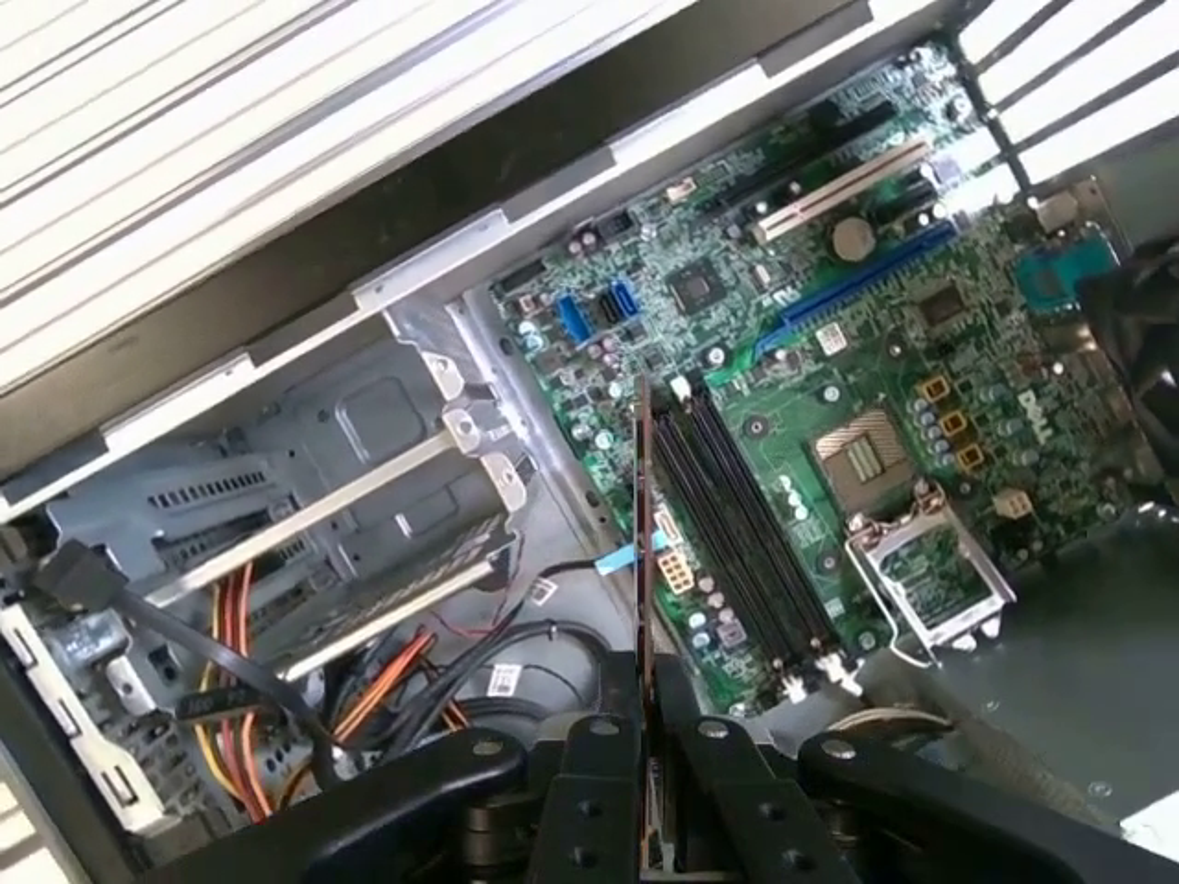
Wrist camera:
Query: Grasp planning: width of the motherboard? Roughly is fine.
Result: roughly 0.24 m
